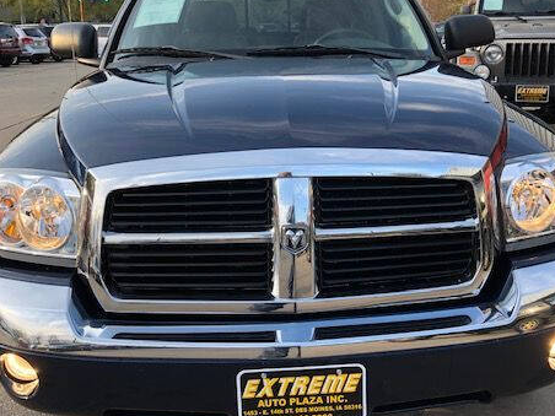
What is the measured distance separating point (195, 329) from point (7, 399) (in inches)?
52.1

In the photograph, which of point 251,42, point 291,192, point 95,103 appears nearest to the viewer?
point 291,192

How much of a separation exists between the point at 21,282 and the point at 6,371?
29cm

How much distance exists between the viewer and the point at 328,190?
1.89 meters

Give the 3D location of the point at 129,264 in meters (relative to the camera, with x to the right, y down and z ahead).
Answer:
(-0.41, 0.16, 1.95)

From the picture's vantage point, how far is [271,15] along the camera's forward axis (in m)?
3.30

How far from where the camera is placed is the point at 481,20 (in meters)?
3.58

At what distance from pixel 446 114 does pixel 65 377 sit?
137cm

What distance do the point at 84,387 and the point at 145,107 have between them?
895 millimetres

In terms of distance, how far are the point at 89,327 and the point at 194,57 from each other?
4.93ft

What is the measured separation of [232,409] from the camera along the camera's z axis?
1.92 meters

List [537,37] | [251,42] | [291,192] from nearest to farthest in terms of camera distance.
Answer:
[291,192], [251,42], [537,37]

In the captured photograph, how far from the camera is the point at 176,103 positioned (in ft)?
7.45

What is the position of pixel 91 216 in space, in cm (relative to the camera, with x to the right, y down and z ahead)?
(-51, 2, 192)

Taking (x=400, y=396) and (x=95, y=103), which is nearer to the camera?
(x=400, y=396)

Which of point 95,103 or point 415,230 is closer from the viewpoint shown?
point 415,230

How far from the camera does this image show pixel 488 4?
872 centimetres

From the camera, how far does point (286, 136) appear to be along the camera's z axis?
1.94 metres

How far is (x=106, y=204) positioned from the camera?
1.90 m

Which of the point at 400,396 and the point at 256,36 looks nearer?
the point at 400,396

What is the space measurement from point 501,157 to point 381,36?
4.60 ft

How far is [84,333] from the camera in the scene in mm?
1894

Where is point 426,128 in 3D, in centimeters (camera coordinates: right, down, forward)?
(44, -24, 203)
